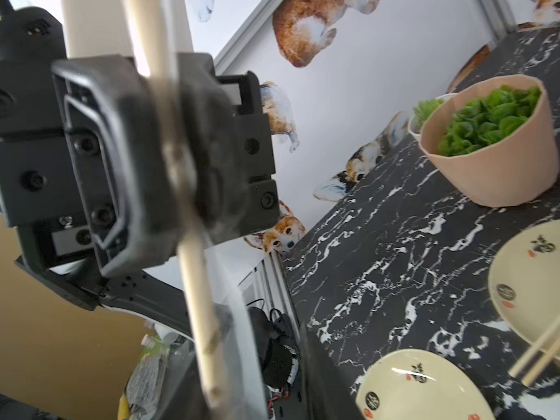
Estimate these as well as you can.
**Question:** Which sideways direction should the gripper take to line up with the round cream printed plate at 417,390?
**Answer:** right

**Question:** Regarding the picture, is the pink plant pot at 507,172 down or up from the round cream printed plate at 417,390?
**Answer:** up

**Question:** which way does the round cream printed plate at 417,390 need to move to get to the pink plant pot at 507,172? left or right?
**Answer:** right

